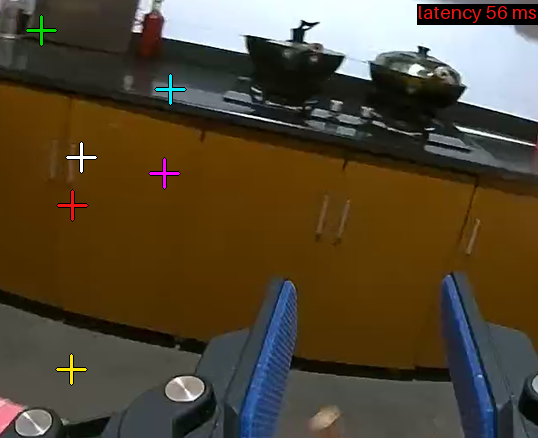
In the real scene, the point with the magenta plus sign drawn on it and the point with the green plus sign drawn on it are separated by 0.87 metres, point to point.
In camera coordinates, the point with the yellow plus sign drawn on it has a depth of 1.38 metres.
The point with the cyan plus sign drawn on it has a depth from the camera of 1.40 metres.
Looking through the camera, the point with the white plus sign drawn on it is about 1.35 metres away.
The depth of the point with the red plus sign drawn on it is 1.40 metres.
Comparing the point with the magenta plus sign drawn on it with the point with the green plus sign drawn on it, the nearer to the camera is the point with the magenta plus sign drawn on it.
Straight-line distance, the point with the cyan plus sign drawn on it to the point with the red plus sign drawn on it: 0.43 metres.
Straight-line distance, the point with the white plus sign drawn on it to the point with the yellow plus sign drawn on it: 0.59 metres.
